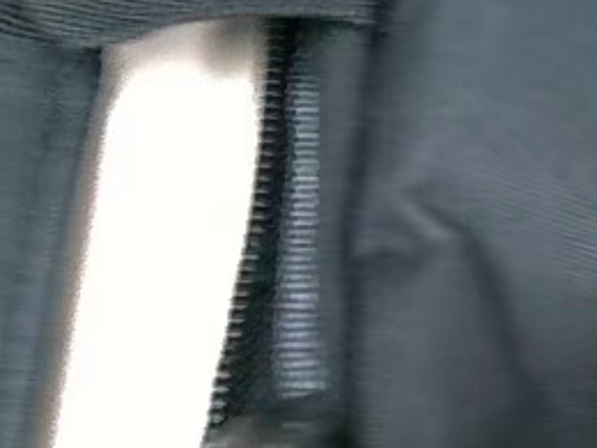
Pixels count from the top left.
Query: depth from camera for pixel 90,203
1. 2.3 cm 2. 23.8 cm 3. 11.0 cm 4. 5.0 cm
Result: 3
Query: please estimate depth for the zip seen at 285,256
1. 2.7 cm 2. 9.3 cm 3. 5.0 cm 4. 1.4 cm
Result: 2
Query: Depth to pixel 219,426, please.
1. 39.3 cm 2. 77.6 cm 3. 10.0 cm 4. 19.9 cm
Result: 3
